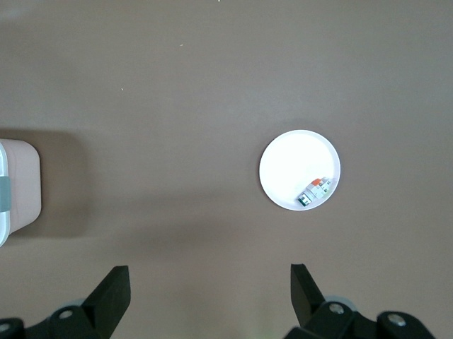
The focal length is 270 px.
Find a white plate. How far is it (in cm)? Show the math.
Position in the image: (299, 157)
Edges: (259, 170), (340, 170)
Size in the image = 340 - 259 = 81 px
Actual size ~ 18.5 cm
Distance = focal length * actual size / size in the image = 270 * 18.5 / 81 = 61.7 cm
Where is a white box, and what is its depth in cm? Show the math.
Position in the image: (19, 159)
Edges: (20, 140), (20, 228)
Size in the image = 228 - 140 = 88 px
Actual size ~ 18.8 cm
Distance = focal length * actual size / size in the image = 270 * 18.8 / 88 = 57.7 cm
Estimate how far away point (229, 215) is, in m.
0.649
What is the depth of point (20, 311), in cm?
67.4
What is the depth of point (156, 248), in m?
0.658
